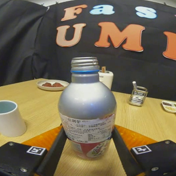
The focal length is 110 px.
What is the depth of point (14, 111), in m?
0.177
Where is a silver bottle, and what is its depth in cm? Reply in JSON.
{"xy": [87, 104], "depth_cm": 9.6}
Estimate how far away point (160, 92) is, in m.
0.668
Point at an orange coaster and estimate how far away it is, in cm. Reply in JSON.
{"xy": [41, 138], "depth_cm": 10.5}
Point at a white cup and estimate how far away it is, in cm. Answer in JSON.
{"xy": [6, 118], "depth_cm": 15.8}
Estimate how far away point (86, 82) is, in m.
0.102
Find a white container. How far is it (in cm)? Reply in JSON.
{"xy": [107, 78], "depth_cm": 49.5}
